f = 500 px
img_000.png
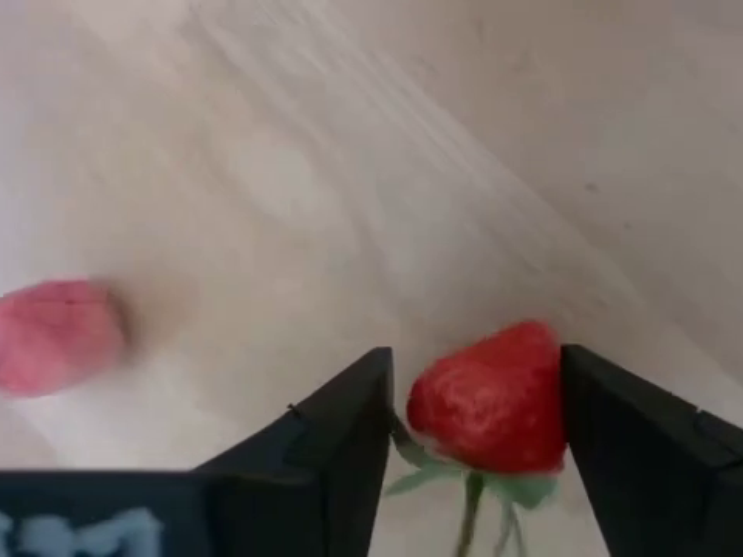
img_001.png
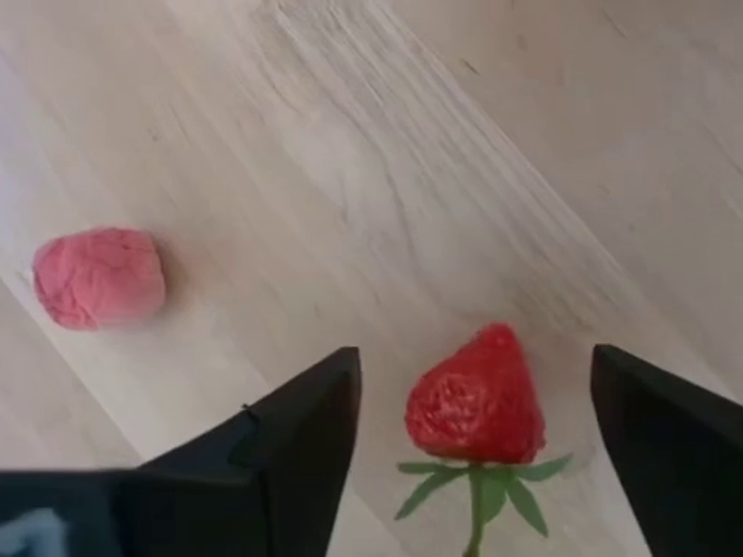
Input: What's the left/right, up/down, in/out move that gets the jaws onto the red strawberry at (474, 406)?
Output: 0.1 centimetres left, 0.5 centimetres down and 0.7 centimetres back, gripper frame.
